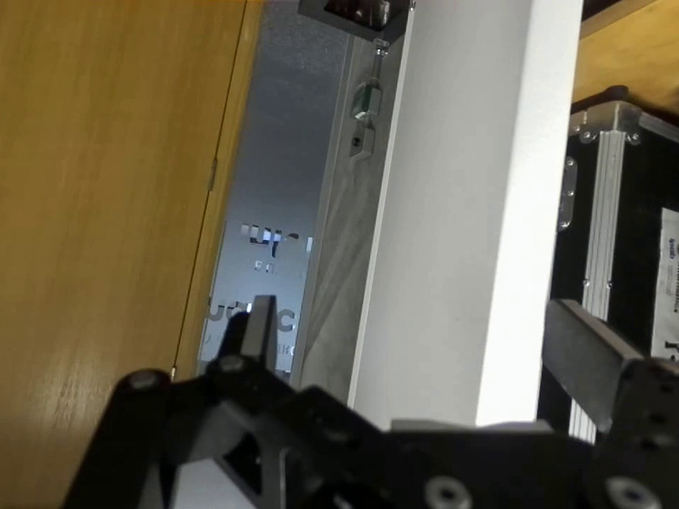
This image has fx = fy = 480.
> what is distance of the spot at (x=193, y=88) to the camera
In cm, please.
approx. 154.4 cm
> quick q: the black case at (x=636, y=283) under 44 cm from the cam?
no
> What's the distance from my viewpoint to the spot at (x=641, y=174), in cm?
approx. 64.0 cm
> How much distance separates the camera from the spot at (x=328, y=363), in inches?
approx. 61.2 in
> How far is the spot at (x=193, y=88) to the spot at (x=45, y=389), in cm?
approx. 100.5 cm
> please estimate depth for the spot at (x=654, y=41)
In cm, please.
approx. 54.9 cm
